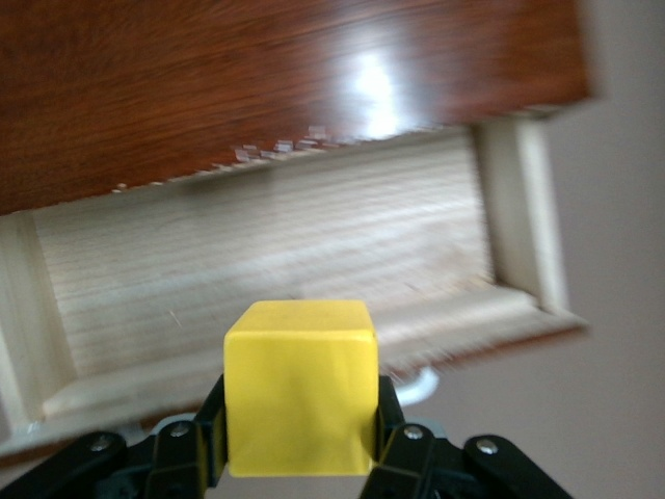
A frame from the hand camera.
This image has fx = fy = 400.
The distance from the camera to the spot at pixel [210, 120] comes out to eighteen centimetres.
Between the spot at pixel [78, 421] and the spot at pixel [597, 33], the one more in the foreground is the spot at pixel [78, 421].
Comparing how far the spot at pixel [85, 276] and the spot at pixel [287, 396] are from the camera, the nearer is the spot at pixel [287, 396].
